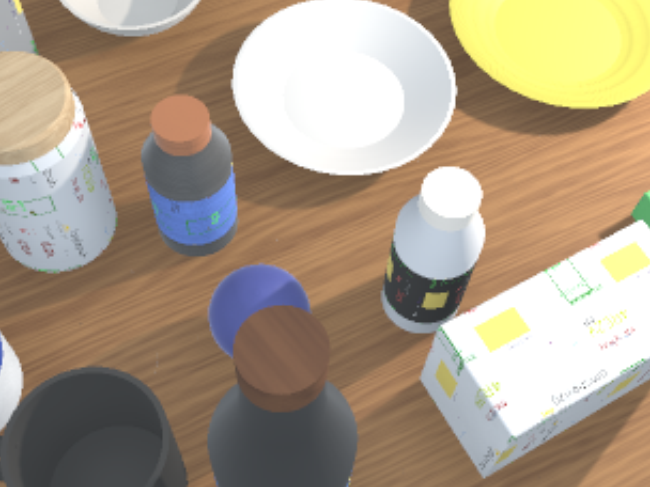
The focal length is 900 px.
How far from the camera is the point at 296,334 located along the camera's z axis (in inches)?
11.16

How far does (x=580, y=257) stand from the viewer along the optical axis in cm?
47.7

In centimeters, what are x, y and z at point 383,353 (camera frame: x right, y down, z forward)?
(3.5, 6.5, 52.9)

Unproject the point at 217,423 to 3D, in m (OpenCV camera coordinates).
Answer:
(-0.042, 0.070, 0.352)

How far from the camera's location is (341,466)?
1.143 ft

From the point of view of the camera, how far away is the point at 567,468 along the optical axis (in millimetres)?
499

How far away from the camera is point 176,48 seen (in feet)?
2.082

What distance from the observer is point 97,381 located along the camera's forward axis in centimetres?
43.9

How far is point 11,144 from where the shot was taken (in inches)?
17.28

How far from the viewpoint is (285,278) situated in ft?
1.624

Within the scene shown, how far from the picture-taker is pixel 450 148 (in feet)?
1.977
